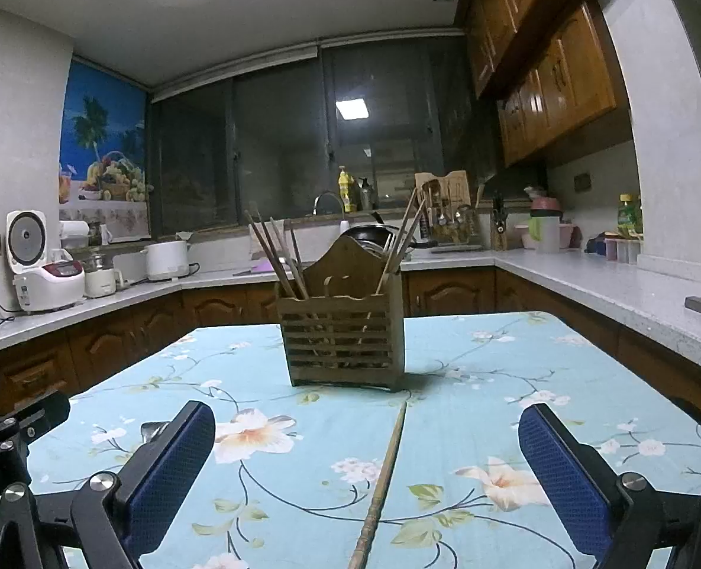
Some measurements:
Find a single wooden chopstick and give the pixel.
(380, 490)
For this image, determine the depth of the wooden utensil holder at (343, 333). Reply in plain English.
Depth: 0.41 meters.
